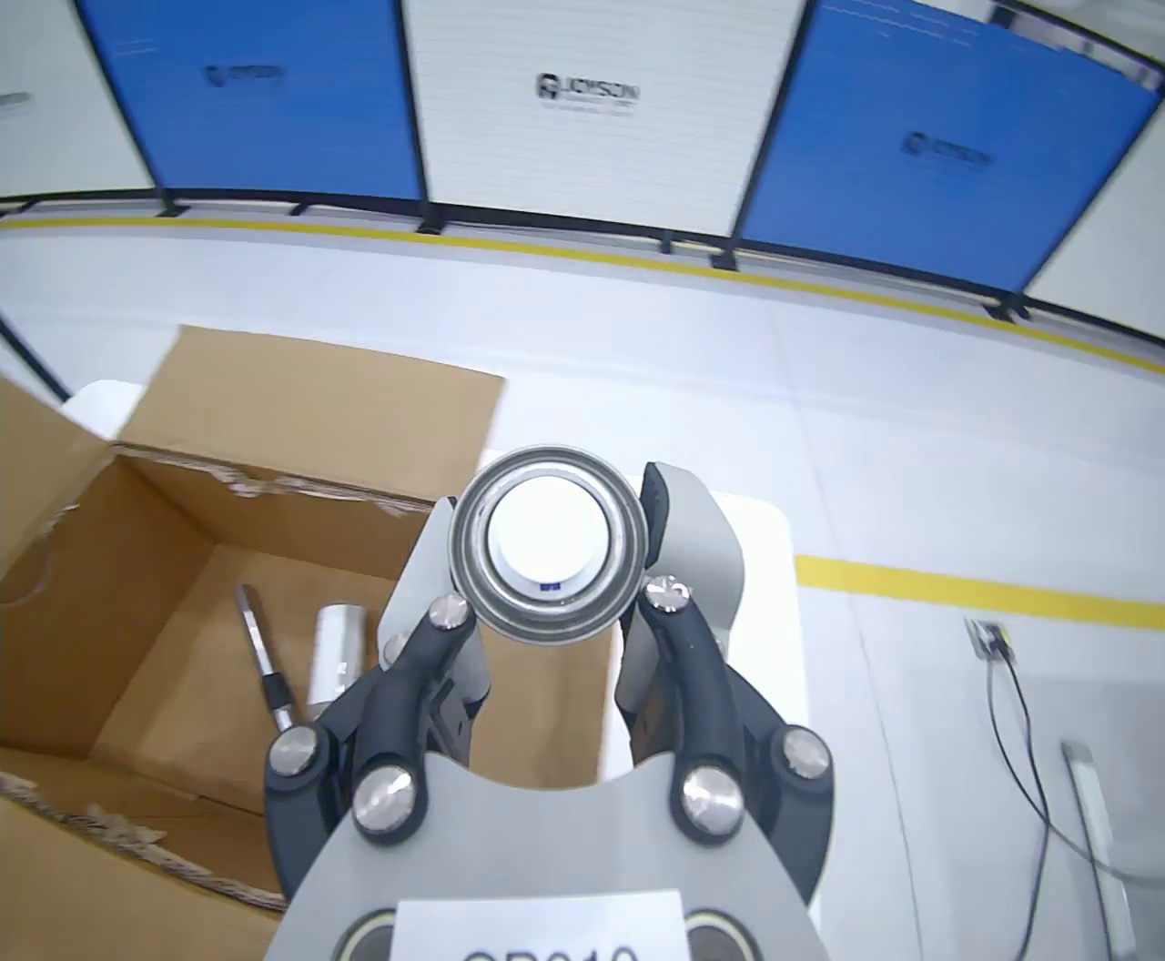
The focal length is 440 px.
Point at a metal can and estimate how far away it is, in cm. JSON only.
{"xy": [551, 547], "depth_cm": 9.9}
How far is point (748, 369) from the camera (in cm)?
163.4
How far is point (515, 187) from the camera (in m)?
2.065
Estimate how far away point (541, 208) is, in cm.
211.3
